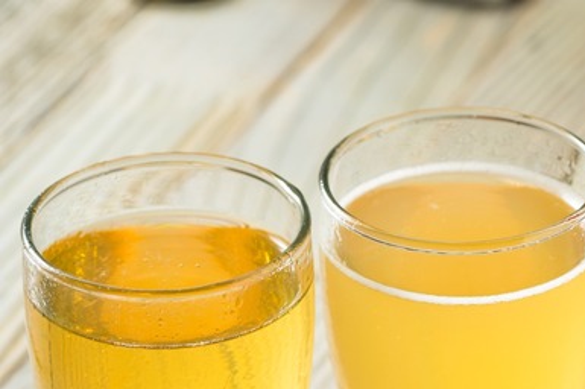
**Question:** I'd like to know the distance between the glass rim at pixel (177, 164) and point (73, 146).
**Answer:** Roughly 22.9 cm

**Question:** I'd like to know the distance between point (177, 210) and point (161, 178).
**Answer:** Roughly 0.8 cm

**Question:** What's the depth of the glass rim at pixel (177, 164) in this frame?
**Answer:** Roughly 67.2 cm

